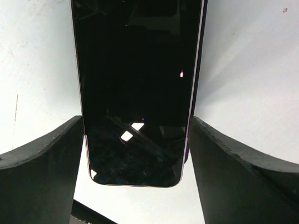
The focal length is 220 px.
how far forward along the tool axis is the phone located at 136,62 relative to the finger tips 1.9cm
